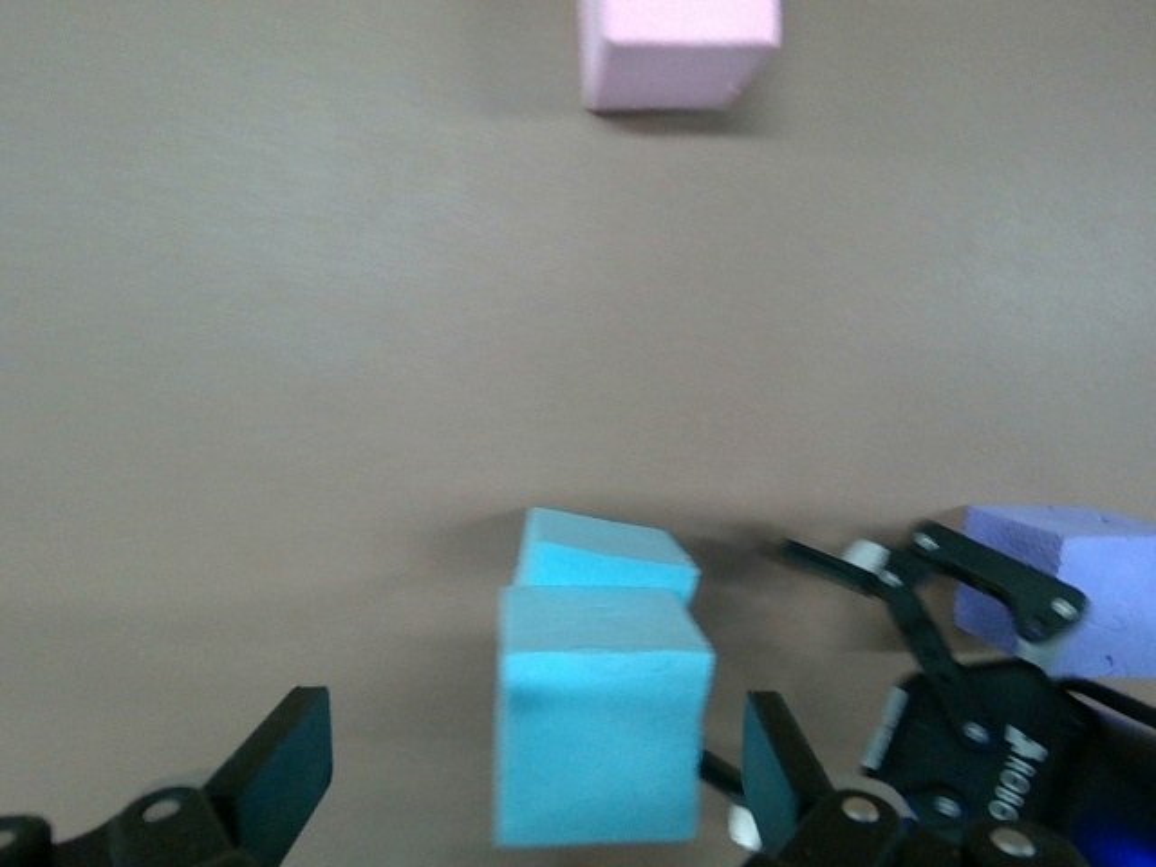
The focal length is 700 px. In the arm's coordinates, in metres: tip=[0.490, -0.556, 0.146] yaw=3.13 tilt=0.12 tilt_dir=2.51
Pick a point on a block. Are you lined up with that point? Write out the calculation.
Block: pixel (604, 669)
Going straight down, the gripper lands at: (536, 663)
Offset right in the picture ≈ 0.018 m
Offset up in the picture ≈ -0.003 m
Picture right, in the arm's axes = (cos(yaw), sin(yaw)) = (cos(3.13), sin(3.13)) = (-1.000, 0.012)
Picture up, in the arm's axes = (-sin(yaw), cos(yaw)) = (-0.012, -1.000)
Move = offset right * picture right + offset up * picture up = 0.018 * (-1.000, 0.012) + (-0.003) * (-0.012, -1.000) = (-0.018, 0.003) m
Goal = tip + move = (0.490, -0.556) + (-0.018, 0.003) = (0.472, -0.553) m
Distance to move = sqrt((-0.018)^2 + 0.003^2) = 0.018 m
Lined up (within 0.02 m)? 0.018 < 0.02, so yes
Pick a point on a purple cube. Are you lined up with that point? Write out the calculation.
Purple cube: pixel (1102, 551)
Going straight down, the gripper lands at: (536, 663)
Offset right in the picture ≈ 0.237 m
Offset up in the picture ≈ -0.007 m (as if seen from straight overhead; perspective puts the point's pixel above the landing spot)
Picture right, in the arm's axes = (cos(yaw), sin(yaw)) = (cos(3.13), sin(3.13)) = (-1.000, 0.012)
Picture up, in the arm's axes = (-sin(yaw), cos(yaw)) = (-0.012, -1.000)
Move = offset right * picture right + offset up * picture up = 0.237 * (-1.000, 0.012) + (-0.007) * (-0.012, -1.000) = (-0.237, 0.010) m
Goal = tip + move = (0.490, -0.556) + (-0.237, 0.010) = (0.253, -0.546) m
Distance to move = sqrt((-0.237)^2 + 0.010^2) = 0.237 m
Lined up (within 0.02 m)? 0.237 >= 0.02, so no
